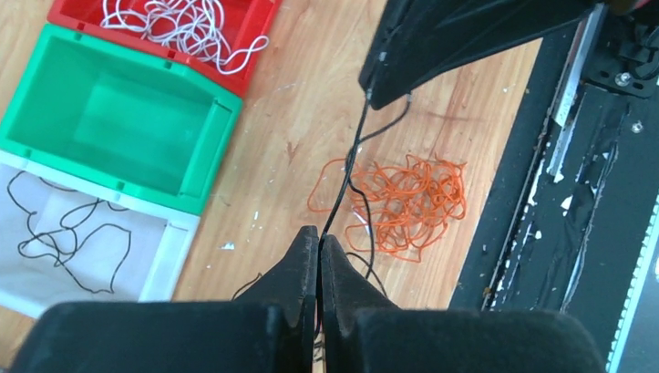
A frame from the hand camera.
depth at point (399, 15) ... 124 millimeters
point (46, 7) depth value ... 433 millimeters
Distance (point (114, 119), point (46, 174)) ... 105 millimeters
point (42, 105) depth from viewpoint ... 359 millimeters
